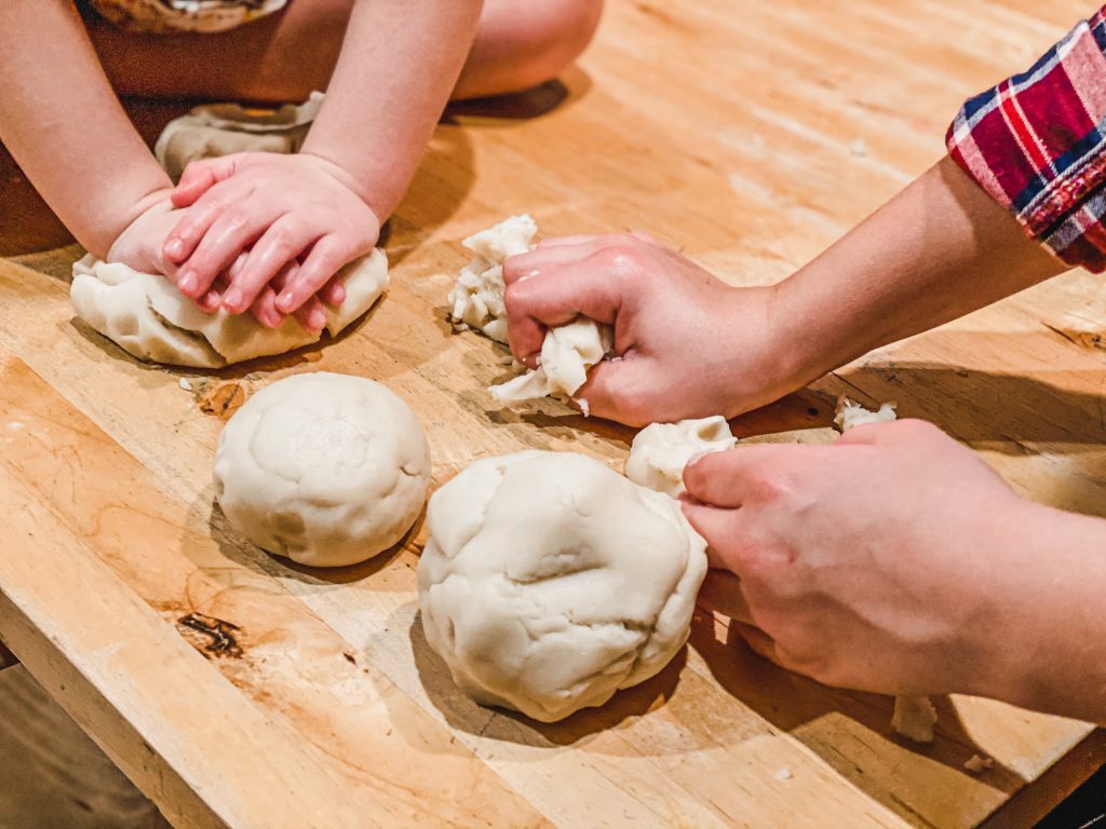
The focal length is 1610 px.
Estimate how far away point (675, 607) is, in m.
0.460
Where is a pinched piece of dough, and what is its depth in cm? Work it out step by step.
Location: (196, 329)
Edges: (79, 316), (379, 296)
Size in pixels = √((379 - 79)² + (316 - 296)²) = 301 px
Real size ≈ 10.2 cm
Depth = focal length · real size / size in pixels = 1610 · 10.2 / 301 = 54.6 cm
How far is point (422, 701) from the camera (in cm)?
46.5
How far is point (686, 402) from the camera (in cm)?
53.4
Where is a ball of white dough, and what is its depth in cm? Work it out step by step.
Location: (555, 583)
Edges: (418, 576), (697, 587)
Size in pixels = √((697 - 418)² + (587 - 576)²) = 279 px
Real size ≈ 7.9 cm
Depth = focal length · real size / size in pixels = 1610 · 7.9 / 279 = 45.6 cm
